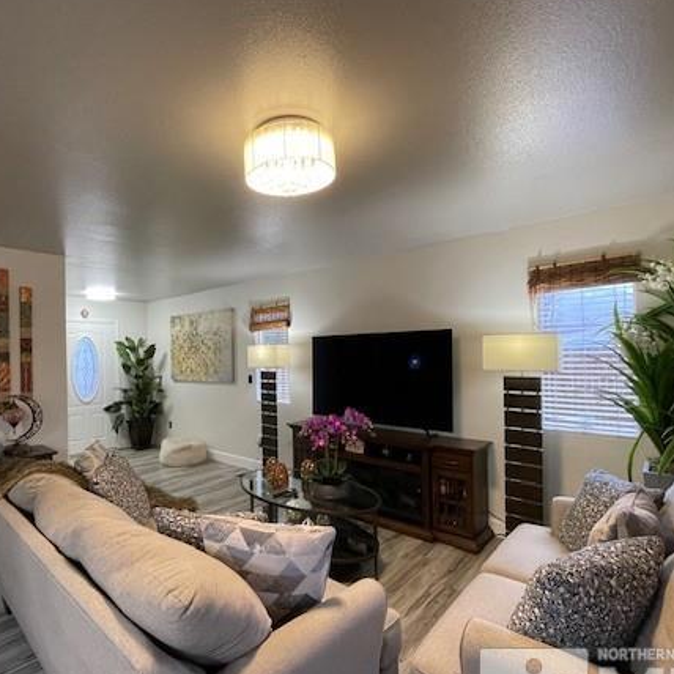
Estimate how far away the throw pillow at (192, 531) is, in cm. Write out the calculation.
Edges: (153, 516), (266, 520)
Physical size: about 38.7 cm
Size in the image = sqrt((266 - 153)^2 + (520 - 516)^2) = 113 px
Focal length: about 430 px
Distance = focal length * physical size / size in the image = 430 * 38.7 / 113 = 147.3 cm
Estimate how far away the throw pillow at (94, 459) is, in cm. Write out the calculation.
Edges: (103, 442), (78, 470)
Physical size: about 19.8 cm
Size in the image = sqrt((103 - 78)^2 + (470 - 442)^2) = 38 px
Distance = focal length * physical size / size in the image = 430 * 19.8 / 38 = 224.1 cm
